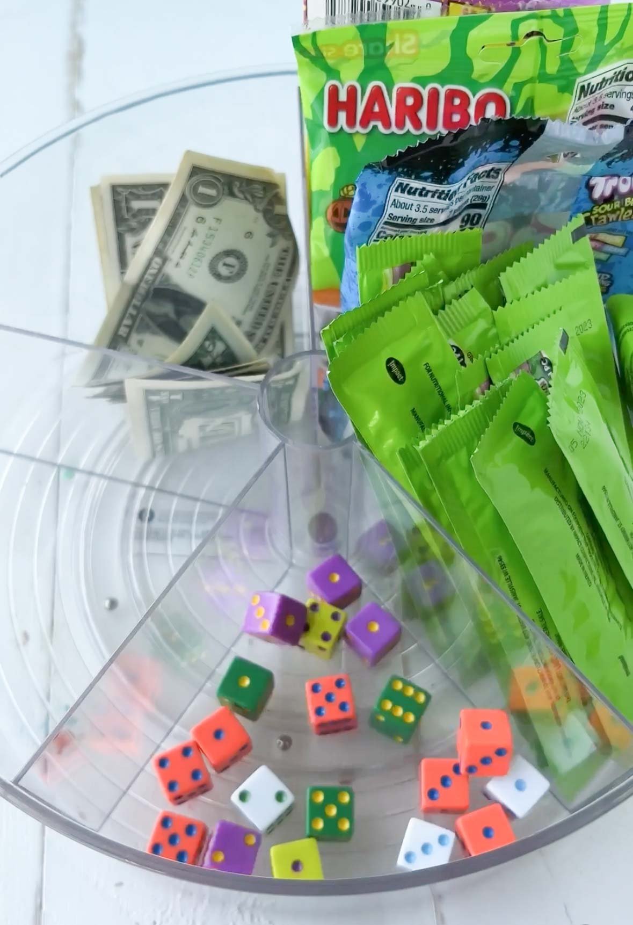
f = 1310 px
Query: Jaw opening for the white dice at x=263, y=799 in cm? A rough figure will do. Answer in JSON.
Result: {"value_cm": 2}
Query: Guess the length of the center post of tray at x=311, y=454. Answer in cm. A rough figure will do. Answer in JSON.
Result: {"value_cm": 8}
